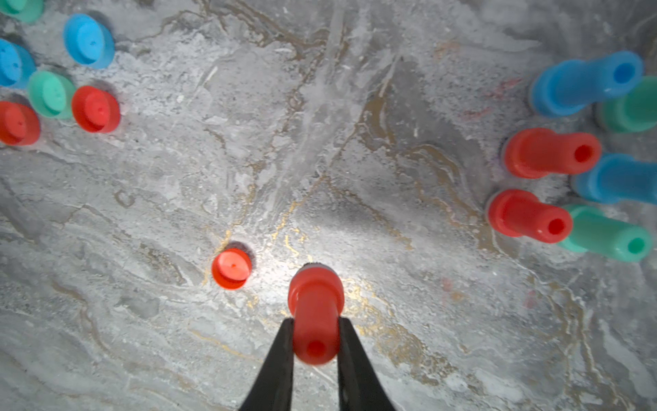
Ranking the small red plastic stamp located at (315, 302) and the loose round red plastic cap located at (231, 268) by distance from the camera, which comes out farther? -> loose round red plastic cap
Where along the depth axis is the point at (426, 68), counting from the camera? (Unit: cm) Digits only. -> 13.4
From the loose round red plastic cap located at (231, 268), how far is the small red plastic stamp located at (315, 302)? (Unit: cm) Digits only. -> 9.4
So how far away from us is the point at (414, 148) in this picture? (Unit: cm) Digits only. -> 14.2
Please verify whether the lens is less than 20 centimetres from the point at (326, 229). True or false? -> True
The point at (289, 107) is how far from the point at (426, 68)? (Unit: cm) Digits only. -> 8.4
